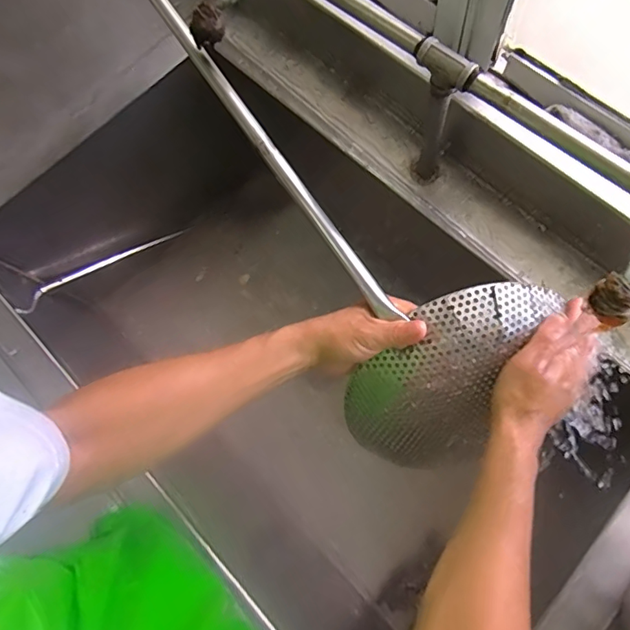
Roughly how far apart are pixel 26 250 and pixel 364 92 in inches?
23.17

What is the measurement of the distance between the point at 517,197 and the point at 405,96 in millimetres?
209

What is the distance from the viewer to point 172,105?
0.759 m

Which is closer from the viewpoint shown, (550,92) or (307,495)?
(550,92)

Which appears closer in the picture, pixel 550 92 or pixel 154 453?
pixel 154 453

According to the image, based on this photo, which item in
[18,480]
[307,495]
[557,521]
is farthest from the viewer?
[307,495]

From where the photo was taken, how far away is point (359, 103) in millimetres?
674

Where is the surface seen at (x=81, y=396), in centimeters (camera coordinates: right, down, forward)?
(-19.2, 6.5, 44.0)

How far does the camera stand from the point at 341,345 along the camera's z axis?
478 millimetres

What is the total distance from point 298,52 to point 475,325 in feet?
1.699

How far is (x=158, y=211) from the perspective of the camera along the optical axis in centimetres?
94.6

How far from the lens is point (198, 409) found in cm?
46.1

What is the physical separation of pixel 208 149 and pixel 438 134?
480 mm

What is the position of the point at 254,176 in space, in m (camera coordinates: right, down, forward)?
(-0.120, -0.284, 0.989)

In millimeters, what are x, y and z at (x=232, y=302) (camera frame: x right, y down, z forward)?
(-175, -31, 1094)

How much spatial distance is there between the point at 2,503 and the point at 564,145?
50.7 centimetres

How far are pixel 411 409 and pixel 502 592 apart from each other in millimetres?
169

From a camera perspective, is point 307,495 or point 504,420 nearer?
point 504,420

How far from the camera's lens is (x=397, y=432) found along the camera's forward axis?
1.727 ft

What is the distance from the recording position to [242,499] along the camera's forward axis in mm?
843

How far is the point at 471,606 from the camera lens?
15.13 inches

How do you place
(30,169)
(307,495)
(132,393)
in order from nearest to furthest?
1. (132,393)
2. (30,169)
3. (307,495)

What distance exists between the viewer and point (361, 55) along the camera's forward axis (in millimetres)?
667
